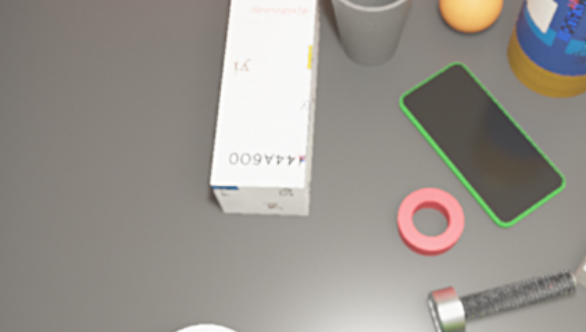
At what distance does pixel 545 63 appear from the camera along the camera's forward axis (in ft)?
2.030

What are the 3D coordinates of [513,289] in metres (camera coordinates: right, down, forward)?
(0.170, 0.095, 0.571)

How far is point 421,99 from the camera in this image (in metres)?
0.659

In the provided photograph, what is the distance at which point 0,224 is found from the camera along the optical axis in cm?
65.2

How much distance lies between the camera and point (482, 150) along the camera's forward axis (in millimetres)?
636

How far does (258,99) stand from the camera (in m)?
0.603

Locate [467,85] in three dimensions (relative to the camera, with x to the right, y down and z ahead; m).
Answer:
(0.156, -0.072, 0.661)

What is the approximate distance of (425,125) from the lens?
2.129ft

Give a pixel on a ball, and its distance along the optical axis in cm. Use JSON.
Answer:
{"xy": [471, 0], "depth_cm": 64.4}

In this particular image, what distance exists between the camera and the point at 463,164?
63.3 centimetres

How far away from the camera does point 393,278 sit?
60.8 centimetres
